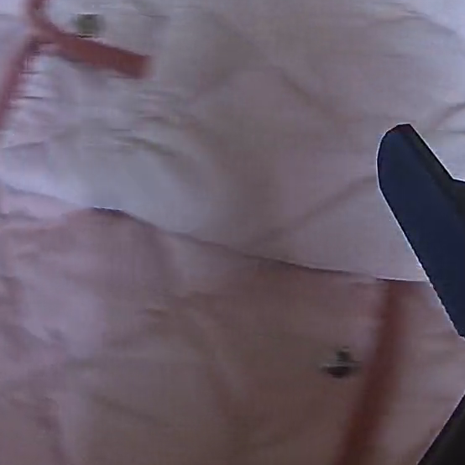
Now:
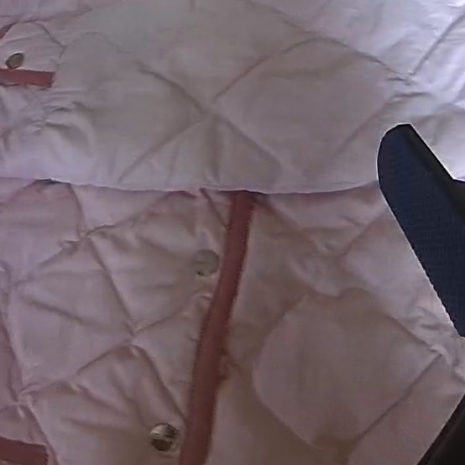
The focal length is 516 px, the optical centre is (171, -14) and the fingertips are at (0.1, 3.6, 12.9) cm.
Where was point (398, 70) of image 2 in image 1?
out of view
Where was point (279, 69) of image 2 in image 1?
out of view
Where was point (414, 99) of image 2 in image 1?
out of view
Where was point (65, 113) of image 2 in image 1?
[168, 128]
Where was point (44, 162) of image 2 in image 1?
[124, 193]
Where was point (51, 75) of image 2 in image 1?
[144, 61]
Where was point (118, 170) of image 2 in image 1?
[233, 224]
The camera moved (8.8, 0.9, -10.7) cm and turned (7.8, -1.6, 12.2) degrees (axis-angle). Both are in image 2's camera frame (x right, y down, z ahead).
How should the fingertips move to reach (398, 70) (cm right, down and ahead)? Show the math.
Match in image 1: out of view, so can't triangulate
Depth by eye ≈ 26.5 cm
Right of the camera ≈ 12.6 cm
Down from the camera ≈ 4.7 cm
Offset = (right, down, depth) − fingertips = (12.6, 4.7, 26.5) − (0.1, 3.6, 12.9) = (12.5, 1.1, 13.6) cm
Between the fingers? no
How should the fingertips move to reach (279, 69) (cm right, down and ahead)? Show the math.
Match in image 1: out of view, so can't triangulate
Depth by eye ≈ 27.9 cm
Right of the camera ≈ 6.0 cm
Down from the camera ≈ 4.6 cm
Offset = (right, down, depth) − fingertips = (6.0, 4.6, 27.9) − (0.1, 3.6, 12.9) = (5.9, 1.0, 15.0) cm
Between the fingers? no
